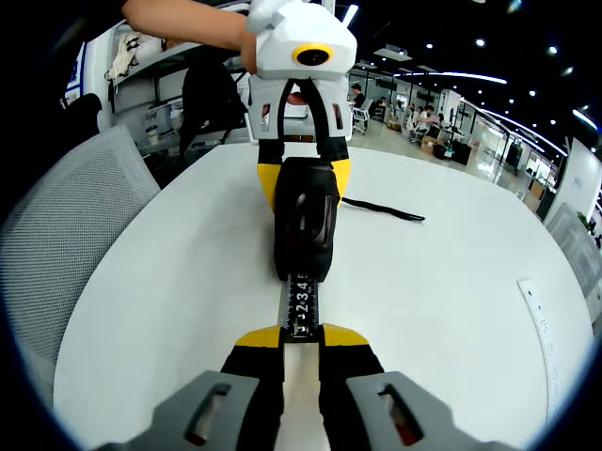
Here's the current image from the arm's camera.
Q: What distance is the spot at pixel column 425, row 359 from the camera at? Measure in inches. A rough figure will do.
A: 4
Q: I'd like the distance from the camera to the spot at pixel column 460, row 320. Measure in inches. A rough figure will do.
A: 5
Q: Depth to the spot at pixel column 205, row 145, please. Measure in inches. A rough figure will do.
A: 58
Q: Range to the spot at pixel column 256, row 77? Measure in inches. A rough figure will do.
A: 5
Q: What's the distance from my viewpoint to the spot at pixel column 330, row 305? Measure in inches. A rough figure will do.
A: 6
